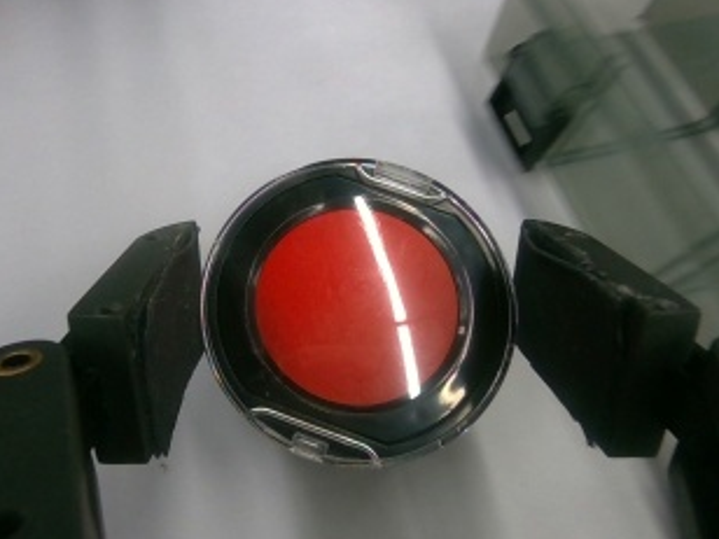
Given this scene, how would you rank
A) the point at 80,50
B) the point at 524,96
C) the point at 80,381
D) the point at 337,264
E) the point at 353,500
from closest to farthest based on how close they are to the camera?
the point at 80,381 < the point at 337,264 < the point at 353,500 < the point at 524,96 < the point at 80,50

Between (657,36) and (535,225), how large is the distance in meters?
0.132

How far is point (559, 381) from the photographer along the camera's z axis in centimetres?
9.0

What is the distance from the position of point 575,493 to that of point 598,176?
78mm

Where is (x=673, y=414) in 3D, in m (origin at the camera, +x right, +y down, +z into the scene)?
(0.045, 0.021, 0.075)

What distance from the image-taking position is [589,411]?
0.083m

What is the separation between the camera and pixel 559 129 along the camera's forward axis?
5.40 inches

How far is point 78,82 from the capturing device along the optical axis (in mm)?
156

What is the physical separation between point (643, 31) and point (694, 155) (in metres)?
0.053

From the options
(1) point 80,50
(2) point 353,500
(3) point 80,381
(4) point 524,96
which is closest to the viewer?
(3) point 80,381

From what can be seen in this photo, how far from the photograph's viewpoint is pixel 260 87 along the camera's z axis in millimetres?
162

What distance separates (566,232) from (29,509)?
91mm

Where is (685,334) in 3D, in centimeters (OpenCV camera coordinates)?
(4.4, 0.9, 7.2)

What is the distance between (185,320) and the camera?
86 mm

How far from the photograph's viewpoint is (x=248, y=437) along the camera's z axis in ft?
0.385

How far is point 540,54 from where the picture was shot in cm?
13.5

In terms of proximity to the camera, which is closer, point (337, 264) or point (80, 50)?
point (337, 264)

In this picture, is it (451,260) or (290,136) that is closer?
(451,260)

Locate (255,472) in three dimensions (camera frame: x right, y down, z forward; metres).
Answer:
(-0.024, 0.046, 0.114)

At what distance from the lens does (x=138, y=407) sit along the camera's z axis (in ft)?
0.223

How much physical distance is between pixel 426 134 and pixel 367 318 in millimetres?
91

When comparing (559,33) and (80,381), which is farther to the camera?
(559,33)

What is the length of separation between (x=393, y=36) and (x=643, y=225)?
0.345ft
